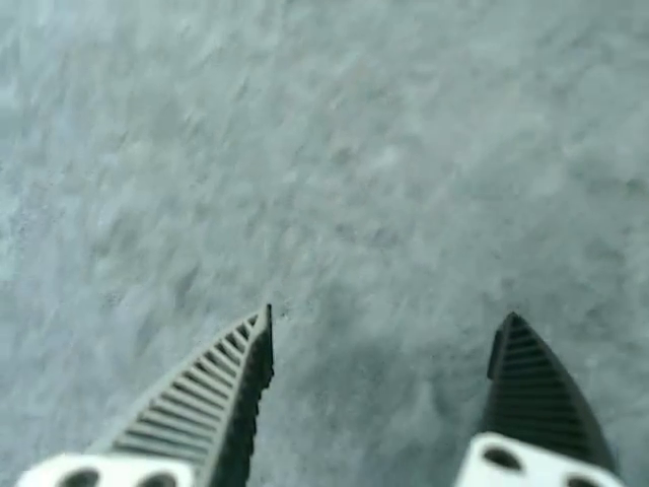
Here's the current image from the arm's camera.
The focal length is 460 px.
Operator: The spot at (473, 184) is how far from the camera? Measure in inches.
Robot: 6.3 inches
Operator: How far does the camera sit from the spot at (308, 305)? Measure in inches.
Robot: 6.2 inches
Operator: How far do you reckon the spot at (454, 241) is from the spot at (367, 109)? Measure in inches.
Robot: 2.2 inches
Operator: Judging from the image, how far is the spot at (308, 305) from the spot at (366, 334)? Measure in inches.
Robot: 0.8 inches
